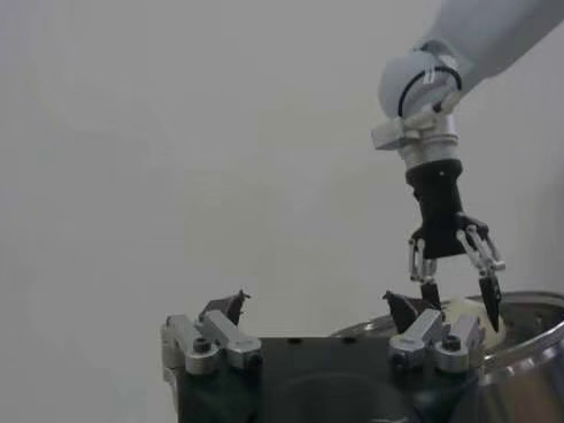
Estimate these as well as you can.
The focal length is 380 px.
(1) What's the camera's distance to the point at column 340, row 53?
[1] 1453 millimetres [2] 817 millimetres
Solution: [2]
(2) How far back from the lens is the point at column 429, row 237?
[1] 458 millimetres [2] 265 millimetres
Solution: [1]
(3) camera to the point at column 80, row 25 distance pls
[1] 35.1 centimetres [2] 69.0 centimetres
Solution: [2]
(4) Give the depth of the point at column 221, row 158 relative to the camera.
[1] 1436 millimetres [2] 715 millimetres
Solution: [2]
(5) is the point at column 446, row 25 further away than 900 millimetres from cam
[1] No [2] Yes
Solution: [1]
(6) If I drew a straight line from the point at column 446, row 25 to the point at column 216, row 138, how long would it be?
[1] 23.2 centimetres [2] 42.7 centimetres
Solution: [2]
